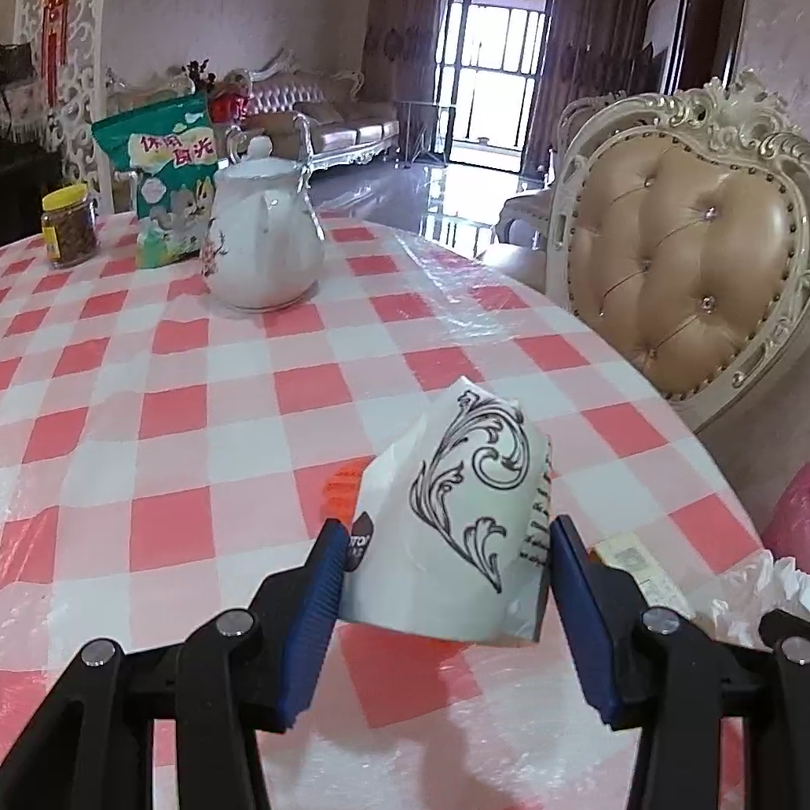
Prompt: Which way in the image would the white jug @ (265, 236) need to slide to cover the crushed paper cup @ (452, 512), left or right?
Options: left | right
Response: right

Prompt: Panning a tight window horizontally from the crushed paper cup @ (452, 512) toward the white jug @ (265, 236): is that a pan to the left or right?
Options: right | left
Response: left

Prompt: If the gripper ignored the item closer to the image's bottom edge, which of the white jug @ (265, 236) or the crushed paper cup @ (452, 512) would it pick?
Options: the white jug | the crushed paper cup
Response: the white jug

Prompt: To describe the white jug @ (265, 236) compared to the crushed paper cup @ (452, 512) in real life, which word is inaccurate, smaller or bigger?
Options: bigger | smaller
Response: smaller

